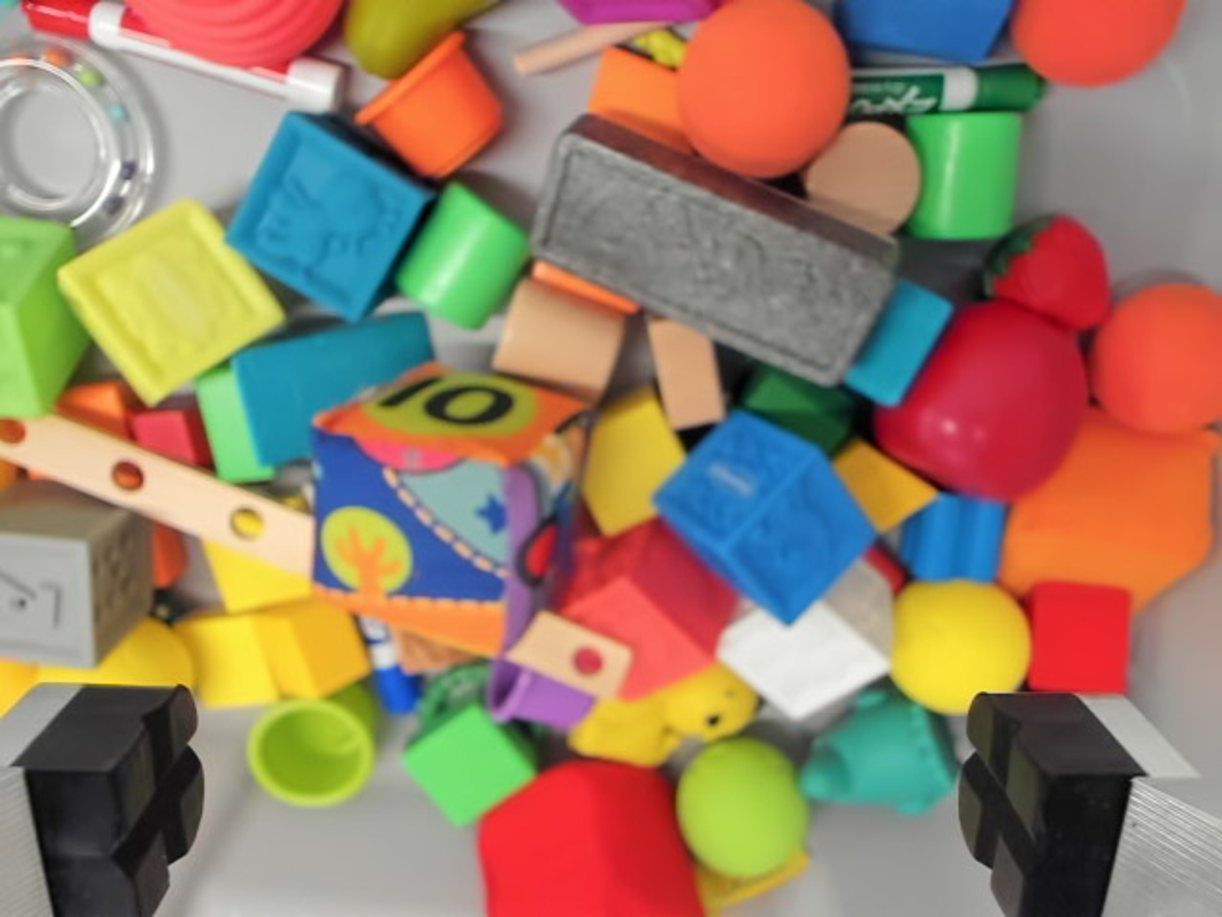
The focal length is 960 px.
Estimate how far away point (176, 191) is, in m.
0.400
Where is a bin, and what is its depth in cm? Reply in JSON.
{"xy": [1186, 172], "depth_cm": 40.7}
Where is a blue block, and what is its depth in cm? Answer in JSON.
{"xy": [764, 512], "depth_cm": 35.4}
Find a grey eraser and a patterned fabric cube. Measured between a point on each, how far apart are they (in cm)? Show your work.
Grey eraser: at (716, 243), depth ≈ 34.1 cm
Patterned fabric cube: at (449, 501), depth ≈ 32.4 cm
Offset in the image plane ≈ 12.8 cm
Depth offset = 34.1 - 32.4 = 1.7 cm
Total distance = √(offset in the image plane² + depth offset²) = √(12.8² + 1.7²) = 12.9 cm
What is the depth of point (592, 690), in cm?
41.0
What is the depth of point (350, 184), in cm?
35.3
